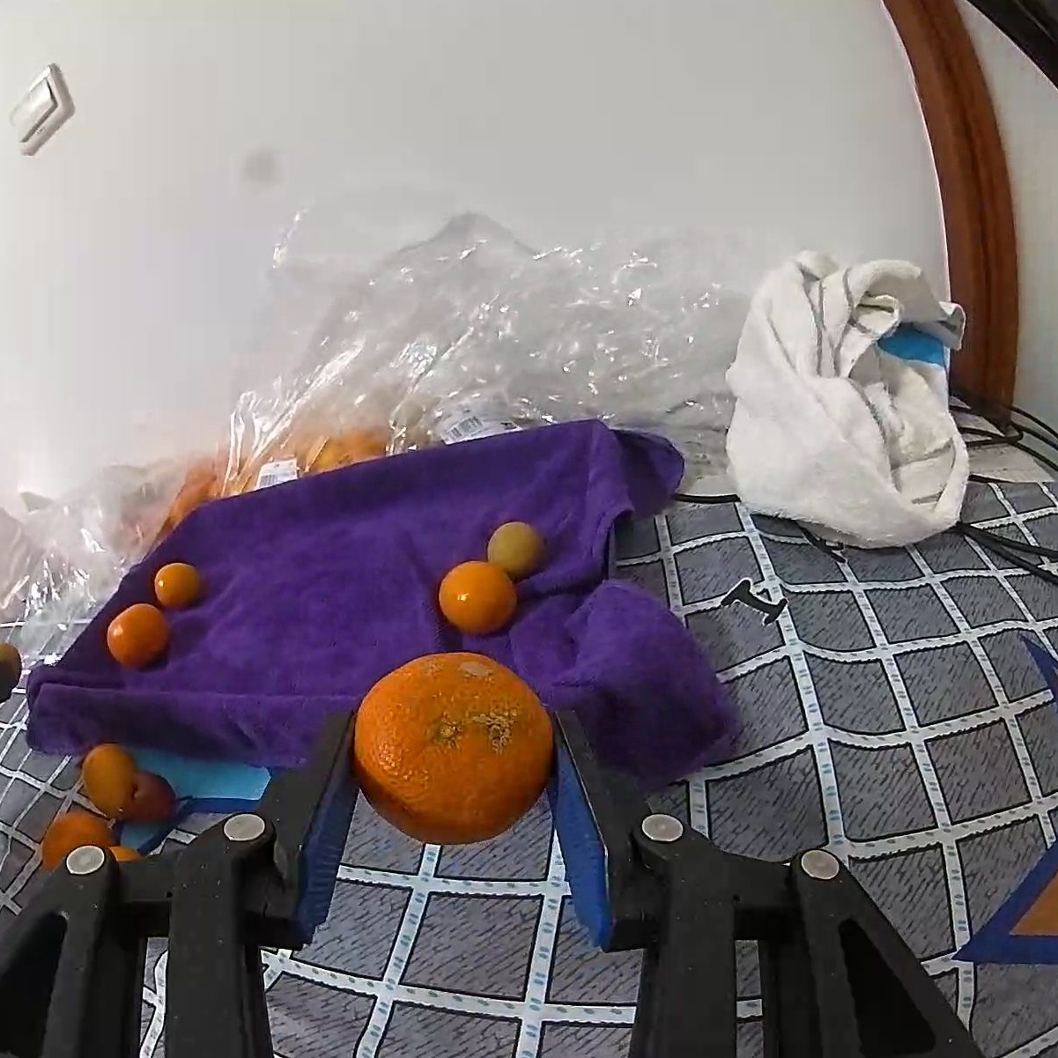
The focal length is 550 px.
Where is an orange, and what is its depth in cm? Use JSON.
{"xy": [454, 743], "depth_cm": 9.9}
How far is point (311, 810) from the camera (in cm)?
8.2
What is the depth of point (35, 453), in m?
0.594
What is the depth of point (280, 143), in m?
0.324
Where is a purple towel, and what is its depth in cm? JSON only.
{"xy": [321, 573], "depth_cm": 32.5}
